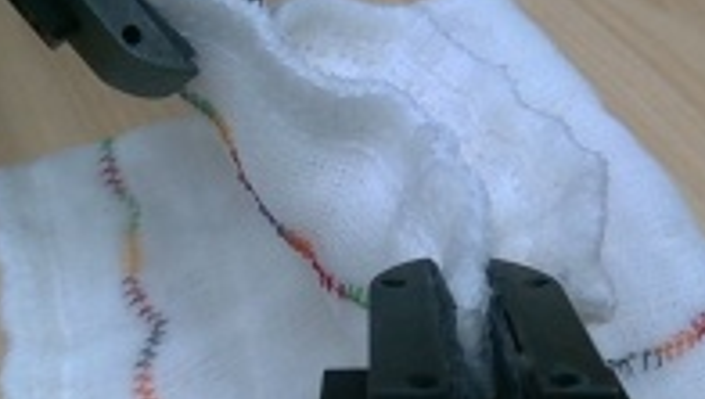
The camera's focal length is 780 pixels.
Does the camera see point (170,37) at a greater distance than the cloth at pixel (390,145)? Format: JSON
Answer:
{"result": true}
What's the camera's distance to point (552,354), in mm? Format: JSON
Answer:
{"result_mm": 77}
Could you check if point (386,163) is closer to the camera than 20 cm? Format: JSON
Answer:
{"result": true}
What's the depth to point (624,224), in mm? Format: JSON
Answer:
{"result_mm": 182}
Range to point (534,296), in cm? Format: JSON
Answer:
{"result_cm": 8.8}
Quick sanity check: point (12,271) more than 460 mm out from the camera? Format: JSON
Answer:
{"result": false}
